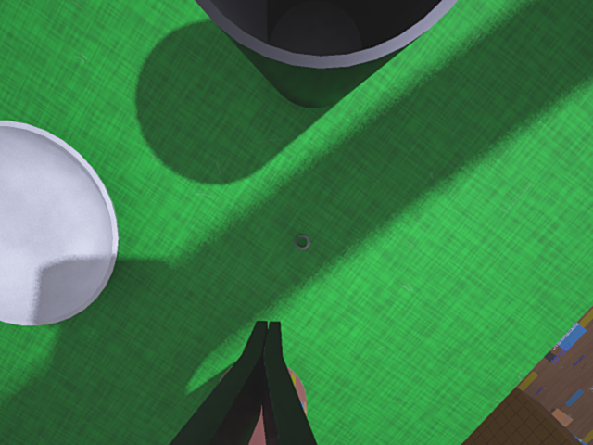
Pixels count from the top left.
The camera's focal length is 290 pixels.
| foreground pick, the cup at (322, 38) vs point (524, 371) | The cup at (322, 38) |
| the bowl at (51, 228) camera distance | 0.196 m |
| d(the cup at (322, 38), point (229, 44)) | 0.057 m |
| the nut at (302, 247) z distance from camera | 0.192 m |
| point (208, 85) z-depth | 0.182 m |
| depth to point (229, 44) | 0.178 m |
